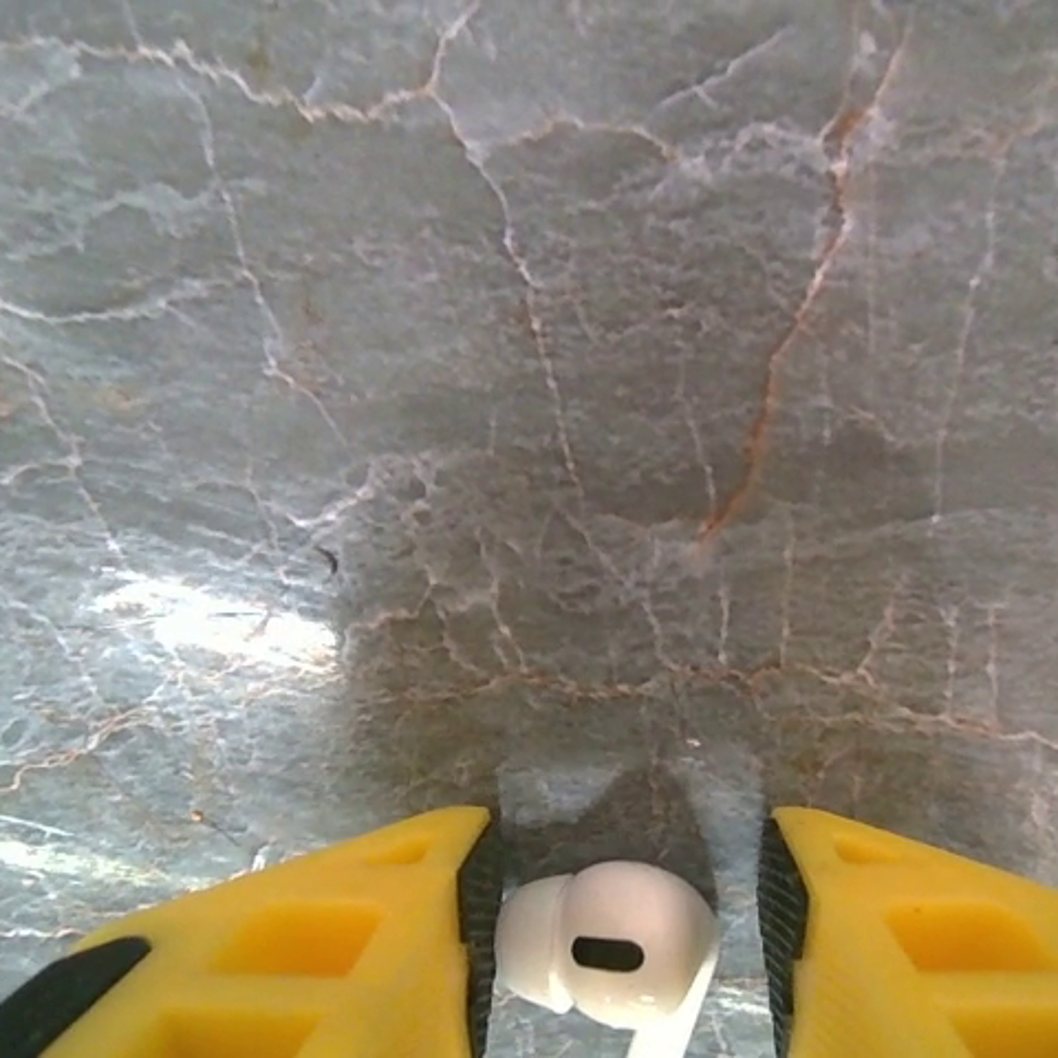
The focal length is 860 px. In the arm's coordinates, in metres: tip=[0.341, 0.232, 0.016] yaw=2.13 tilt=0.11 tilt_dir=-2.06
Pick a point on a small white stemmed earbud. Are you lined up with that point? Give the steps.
Small white stemmed earbud: at (613, 942)
Spot straight below the gripper: (633, 845)
Error right in the image ≈ -0.001 m
Error up in the image ≈ -0.003 m
Image right, in the arm's axes = (cos(yaw), sin(yaw)) = (cos(2.13), sin(2.13)) = (-0.531, 0.848)
Image up, in the arm's axes = (-sin(yaw), cos(yaw)) = (-0.848, -0.531)
Move = error right * image right + error up * image up = -0.001 * (-0.531, 0.848) + (-0.003) * (-0.848, -0.531) = (0.003, 0.001) m
Target = tip + move = (0.341, 0.232) + (0.003, 0.001) = (0.344, 0.233) m
Distance to move = sqrt(0.003^2 + 0.001^2) = 0.003 m
Lined up (within 0.02 m)? 0.003 < 0.02, so yes
